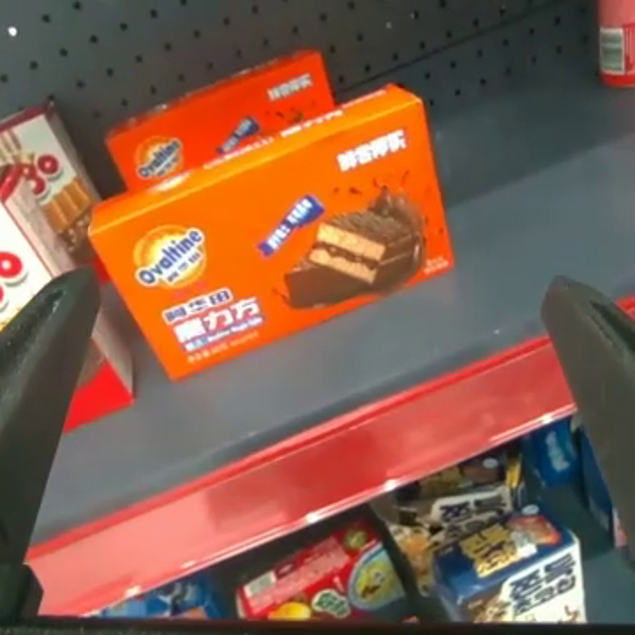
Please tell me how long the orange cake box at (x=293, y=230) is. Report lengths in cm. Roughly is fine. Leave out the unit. 17
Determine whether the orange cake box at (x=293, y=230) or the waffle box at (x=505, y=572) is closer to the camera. orange cake box
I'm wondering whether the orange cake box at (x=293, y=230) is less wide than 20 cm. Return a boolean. true
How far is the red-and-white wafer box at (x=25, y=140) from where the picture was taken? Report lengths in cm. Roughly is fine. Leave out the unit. 41
